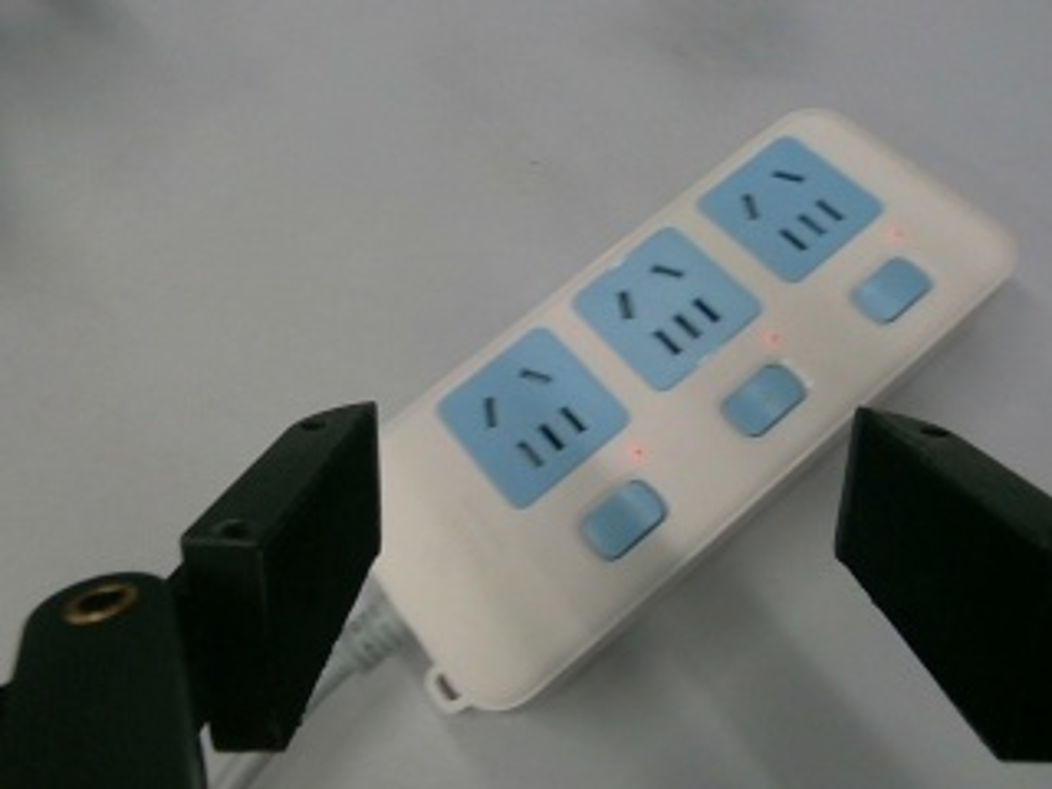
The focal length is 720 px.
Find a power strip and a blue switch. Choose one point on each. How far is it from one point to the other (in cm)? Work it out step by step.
Power strip: pixel (583, 455), depth ≈ 16.1 cm
Blue switch: pixel (629, 514), depth ≈ 15.5 cm
Gap in the image plane ≈ 1.6 cm
Depth gap = 16.1 - 15.5 = 0.6 cm
Distance = sqrt(gap in the image plane^2 + depth gap^2) = sqrt(1.6^2 + 0.6^2) = 1.7 cm
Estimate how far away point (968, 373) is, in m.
0.186
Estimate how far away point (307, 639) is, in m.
0.078
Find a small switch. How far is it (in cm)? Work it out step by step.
Position in the image: (767, 396)
Edges: (733, 425), (793, 375)
Size in the image = sqrt((793 - 733)^2 + (425 - 375)^2) = 78 px
Physical size ≈ 1.8 cm
Depth = focal length * physical size / size in the image = 720 * 1.8 / 78 = 16.6 cm
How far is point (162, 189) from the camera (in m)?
0.253
